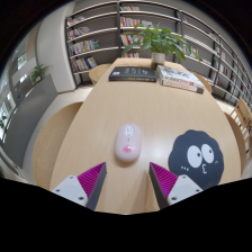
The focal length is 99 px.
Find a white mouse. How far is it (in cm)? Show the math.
Location: (127, 142)
Edge pixels: (115, 142), (141, 142)
Apparent span = 141 - 115 = 26 px
Real span ~ 5.8 cm
Depth = focal length * real span / apparent span = 99 * 5.8 / 26 = 22.1 cm
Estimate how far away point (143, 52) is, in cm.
156.6
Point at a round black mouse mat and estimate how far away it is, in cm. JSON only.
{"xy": [202, 157], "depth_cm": 20.0}
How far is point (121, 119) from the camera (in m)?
0.301
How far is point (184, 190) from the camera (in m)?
0.065
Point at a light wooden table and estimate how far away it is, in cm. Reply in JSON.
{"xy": [101, 118], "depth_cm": 30.7}
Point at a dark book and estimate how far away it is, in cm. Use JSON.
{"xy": [133, 74], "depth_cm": 45.7}
